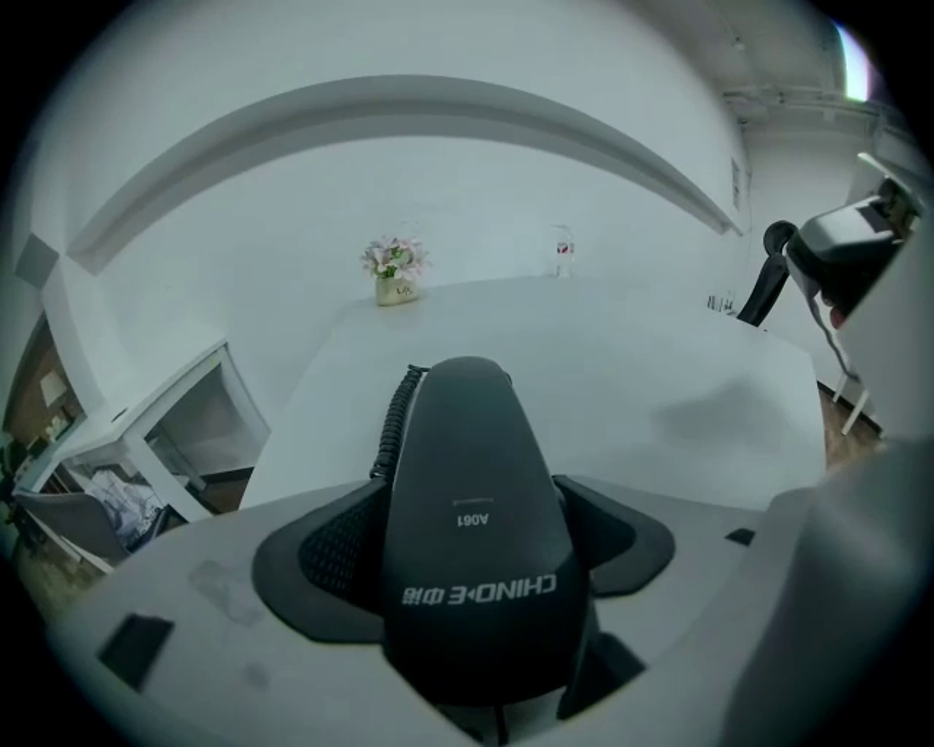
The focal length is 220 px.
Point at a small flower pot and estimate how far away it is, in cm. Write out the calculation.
Pixel: (394, 292)
Opposite edges: (375, 291), (418, 291)
Apparent span = 418 − 375 = 43 px
Physical span ≈ 11.8 cm
Depth = focal length × physical span ÷ apparent span = 220 × 11.8 ÷ 43 = 60.4 cm
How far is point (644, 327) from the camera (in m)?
0.344
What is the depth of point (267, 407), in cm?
73.1
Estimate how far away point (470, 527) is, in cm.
7.1
